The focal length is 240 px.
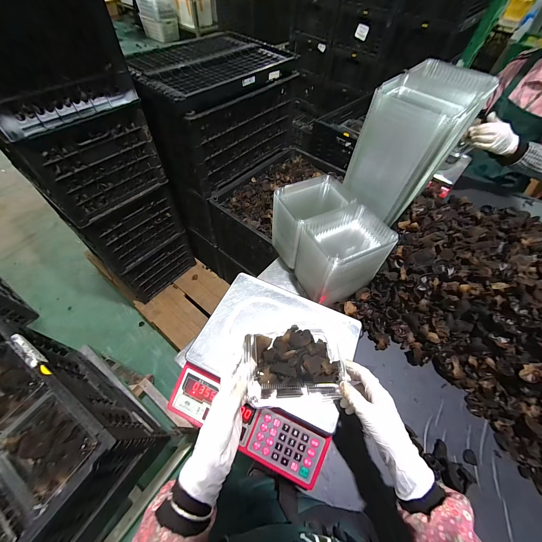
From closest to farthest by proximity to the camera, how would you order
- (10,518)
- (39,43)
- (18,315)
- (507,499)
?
(10,518) < (507,499) < (39,43) < (18,315)

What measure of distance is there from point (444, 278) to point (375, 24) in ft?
6.477

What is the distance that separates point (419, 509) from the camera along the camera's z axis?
11.65 inches

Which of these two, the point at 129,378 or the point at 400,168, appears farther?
the point at 129,378

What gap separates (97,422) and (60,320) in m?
1.319

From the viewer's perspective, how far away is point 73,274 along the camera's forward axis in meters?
1.484

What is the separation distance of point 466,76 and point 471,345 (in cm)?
62.6

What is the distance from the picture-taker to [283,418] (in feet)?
1.428

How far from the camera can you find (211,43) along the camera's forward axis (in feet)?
3.229

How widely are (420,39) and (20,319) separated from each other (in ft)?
9.387

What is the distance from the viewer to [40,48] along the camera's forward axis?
1.771 feet

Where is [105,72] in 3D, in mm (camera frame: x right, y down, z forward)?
(-435, -522, 636)

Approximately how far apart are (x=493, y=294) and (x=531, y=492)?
0.365 m

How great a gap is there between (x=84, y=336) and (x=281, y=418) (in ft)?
4.494

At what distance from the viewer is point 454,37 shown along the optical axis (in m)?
1.419

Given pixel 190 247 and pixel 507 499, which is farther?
pixel 190 247

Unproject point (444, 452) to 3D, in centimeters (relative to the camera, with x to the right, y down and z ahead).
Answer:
(33.0, 34.4, 46.0)

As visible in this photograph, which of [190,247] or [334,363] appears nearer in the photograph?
[334,363]

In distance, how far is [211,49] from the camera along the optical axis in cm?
95.3

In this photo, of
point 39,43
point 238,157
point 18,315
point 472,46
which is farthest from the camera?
point 472,46

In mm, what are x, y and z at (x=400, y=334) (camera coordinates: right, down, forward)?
(315, 155, 589)

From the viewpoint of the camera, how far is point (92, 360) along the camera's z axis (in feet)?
2.410

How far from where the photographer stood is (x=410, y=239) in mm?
641
